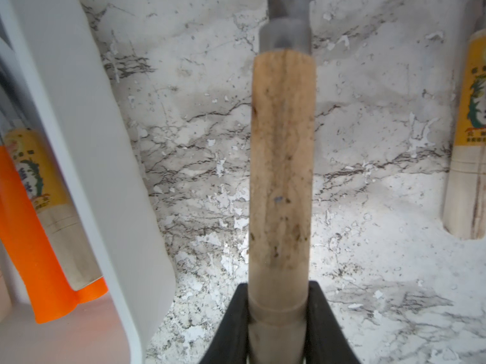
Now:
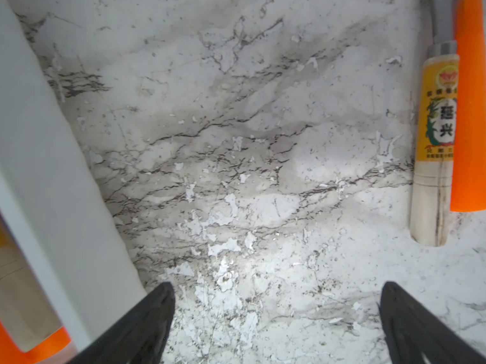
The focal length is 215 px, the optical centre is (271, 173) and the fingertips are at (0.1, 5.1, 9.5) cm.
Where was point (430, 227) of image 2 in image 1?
[465, 217]
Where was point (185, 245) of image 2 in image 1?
[214, 216]
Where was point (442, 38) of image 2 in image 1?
out of view
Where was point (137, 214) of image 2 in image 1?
[173, 185]
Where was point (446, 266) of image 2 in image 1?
[484, 264]
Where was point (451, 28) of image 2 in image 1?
out of view
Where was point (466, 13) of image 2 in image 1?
out of view
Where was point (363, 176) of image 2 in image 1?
[393, 160]
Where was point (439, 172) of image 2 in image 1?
[480, 157]
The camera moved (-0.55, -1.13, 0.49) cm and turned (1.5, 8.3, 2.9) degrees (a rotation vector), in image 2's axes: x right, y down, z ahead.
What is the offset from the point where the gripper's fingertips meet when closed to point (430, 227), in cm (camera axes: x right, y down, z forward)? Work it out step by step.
Match in image 1: (465, 217)
Lens distortion: small
Without the rotation = (465, 217) rotated by (-1.5, -8.3, -2.9) degrees = (417, 210)
Shift in y = 210 − 227 = -17 px
Pixels from centre = 210 − 173 = 37 px
Depth = (focal length × move down − pixels from centre × move ahead) / shift = (215 × (-1.13) − 37 × 0.49) / (-17) = (-242.95 − 18.13) / (-17) = -261.08 / (-17) = 15.4 cm
Right of the camera ≈ 11.4 cm
Down from the camera ≈ 3.6 cm
From the fingertips = (right, down, depth) − fingertips = (11.4, 3.6, 15.4) − (0.1, 5.1, 9.5) = (11.3, -1.5, 5.9) cm
If I closed now, would that point be between the fingertips? no
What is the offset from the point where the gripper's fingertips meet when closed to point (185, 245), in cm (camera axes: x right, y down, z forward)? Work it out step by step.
Match in image 1: (214, 216)
Lens distortion: small, but non-square pixels can throw off triangulation
Depth by eye ≈ 17.7 cm
Right of the camera ≈ -7.1 cm
Down from the camera ≈ 5.5 cm
From the fingertips = (right, down, depth) − fingertips = (-7.1, 5.5, 17.7) − (0.1, 5.1, 9.5) = (-7.2, 0.4, 8.2) cm
If I closed now, would that point be between the fingertips? no
